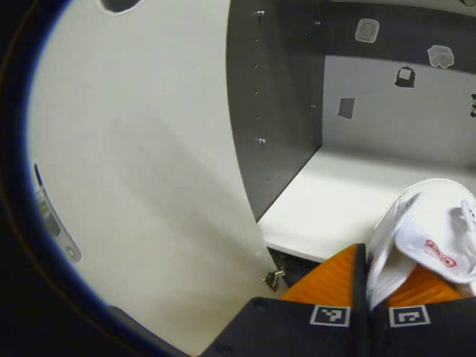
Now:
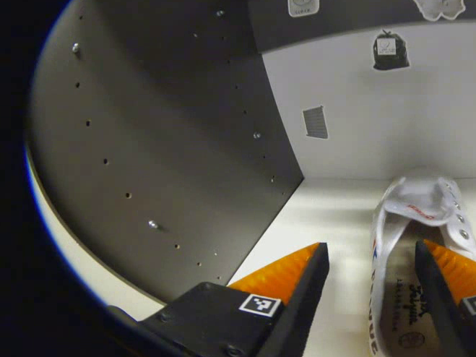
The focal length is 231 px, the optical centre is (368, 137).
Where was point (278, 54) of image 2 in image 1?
[338, 59]
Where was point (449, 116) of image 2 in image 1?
[427, 120]
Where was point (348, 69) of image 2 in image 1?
[378, 80]
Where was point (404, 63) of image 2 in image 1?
[411, 85]
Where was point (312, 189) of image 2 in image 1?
[328, 152]
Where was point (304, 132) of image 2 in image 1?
[336, 112]
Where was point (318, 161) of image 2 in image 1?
[339, 133]
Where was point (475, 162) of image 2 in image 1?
[436, 150]
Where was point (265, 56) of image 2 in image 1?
[328, 57]
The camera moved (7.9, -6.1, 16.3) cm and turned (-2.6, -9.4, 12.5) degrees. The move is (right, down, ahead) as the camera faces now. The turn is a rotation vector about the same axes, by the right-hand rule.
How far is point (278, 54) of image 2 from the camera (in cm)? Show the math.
In image 1: (338, 59)
Lens distortion: too large to triangulate
Depth ~ 24.1 cm
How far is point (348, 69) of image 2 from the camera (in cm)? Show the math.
In image 1: (378, 80)
Lens distortion: too large to triangulate
Depth ~ 23.5 cm
